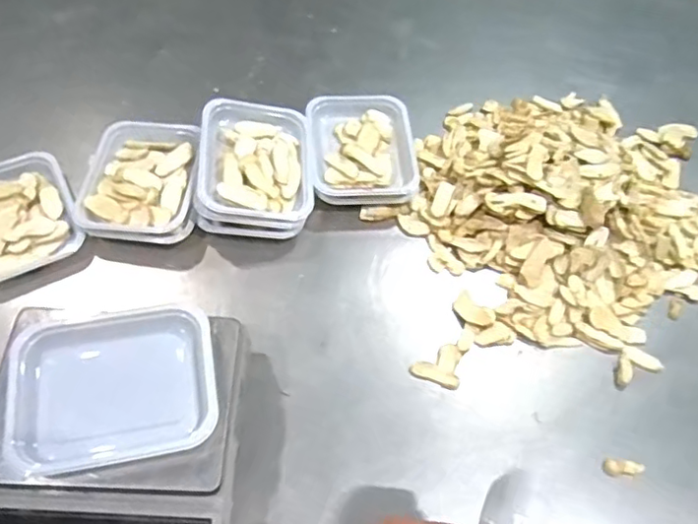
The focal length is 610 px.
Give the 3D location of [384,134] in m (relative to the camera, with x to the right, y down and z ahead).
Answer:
(0.041, -0.147, 0.704)

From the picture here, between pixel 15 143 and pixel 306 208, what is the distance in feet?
1.149

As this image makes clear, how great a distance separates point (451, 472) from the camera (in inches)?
21.62

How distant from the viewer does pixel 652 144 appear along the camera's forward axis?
0.743 m

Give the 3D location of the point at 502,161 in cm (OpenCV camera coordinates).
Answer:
(16.9, -11.1, 67.3)

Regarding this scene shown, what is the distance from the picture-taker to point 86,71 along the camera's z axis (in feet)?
2.453

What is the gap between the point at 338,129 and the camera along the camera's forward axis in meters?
0.699

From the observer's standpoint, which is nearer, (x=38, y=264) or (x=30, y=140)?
(x=38, y=264)

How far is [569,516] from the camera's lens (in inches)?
21.25

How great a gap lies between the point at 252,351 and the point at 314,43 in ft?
1.475

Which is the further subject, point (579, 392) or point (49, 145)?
point (49, 145)

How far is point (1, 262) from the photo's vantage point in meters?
0.611

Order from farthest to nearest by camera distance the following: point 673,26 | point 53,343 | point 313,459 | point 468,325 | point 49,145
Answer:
1. point 673,26
2. point 49,145
3. point 468,325
4. point 313,459
5. point 53,343

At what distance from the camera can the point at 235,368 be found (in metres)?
0.505

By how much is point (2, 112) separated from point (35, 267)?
22.1 centimetres

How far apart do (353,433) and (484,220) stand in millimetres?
268

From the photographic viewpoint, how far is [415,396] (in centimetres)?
58.2

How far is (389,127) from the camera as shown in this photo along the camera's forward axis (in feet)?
2.340

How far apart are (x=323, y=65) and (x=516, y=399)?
495mm

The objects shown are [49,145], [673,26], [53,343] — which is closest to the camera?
[53,343]

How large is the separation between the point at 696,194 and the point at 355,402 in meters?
0.486

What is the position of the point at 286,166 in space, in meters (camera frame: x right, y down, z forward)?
(-0.067, -0.102, 0.655)

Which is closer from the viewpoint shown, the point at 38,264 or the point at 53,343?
the point at 53,343
